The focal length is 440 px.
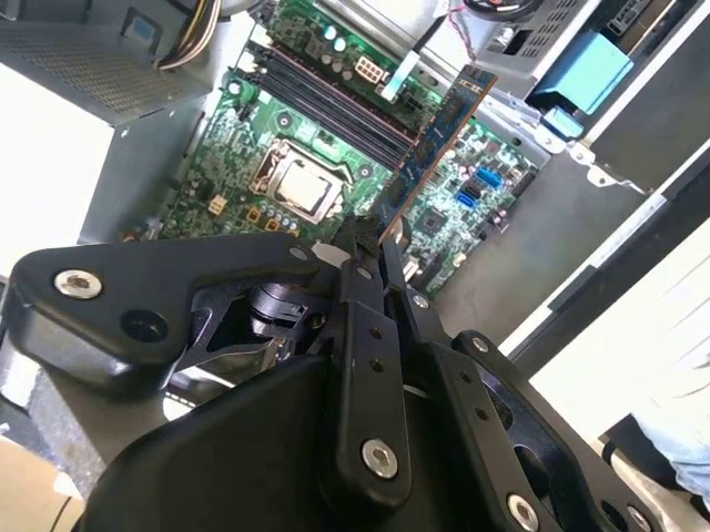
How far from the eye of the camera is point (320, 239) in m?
0.392

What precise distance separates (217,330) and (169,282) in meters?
0.028

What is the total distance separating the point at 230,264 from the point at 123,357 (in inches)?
1.37

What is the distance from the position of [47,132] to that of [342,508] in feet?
0.766

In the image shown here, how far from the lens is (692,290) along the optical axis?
428mm

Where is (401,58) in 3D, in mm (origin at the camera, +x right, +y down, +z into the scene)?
(36, -156, 329)

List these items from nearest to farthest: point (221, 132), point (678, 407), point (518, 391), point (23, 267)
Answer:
point (23, 267), point (518, 391), point (221, 132), point (678, 407)

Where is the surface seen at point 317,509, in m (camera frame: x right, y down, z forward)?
(-0.005, 0.034, 0.061)

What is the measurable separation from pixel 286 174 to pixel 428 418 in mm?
301

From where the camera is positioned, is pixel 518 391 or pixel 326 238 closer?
pixel 518 391

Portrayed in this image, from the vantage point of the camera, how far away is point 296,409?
0.074 m

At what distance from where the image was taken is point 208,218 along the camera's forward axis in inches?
15.19

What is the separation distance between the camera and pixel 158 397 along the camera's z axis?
0.228ft

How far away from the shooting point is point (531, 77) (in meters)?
0.212

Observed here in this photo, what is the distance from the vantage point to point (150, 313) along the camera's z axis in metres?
0.072

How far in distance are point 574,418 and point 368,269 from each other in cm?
49.0

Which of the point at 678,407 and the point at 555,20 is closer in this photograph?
the point at 555,20

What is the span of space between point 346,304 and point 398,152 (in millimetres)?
266

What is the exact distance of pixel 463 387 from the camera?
8.7 centimetres

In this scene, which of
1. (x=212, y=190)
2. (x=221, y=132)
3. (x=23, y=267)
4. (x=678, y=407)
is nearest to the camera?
(x=23, y=267)

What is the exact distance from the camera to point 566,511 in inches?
3.28

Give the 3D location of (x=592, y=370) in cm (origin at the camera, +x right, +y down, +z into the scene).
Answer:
(26.2, 11.6, 47.6)

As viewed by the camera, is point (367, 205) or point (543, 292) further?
point (367, 205)
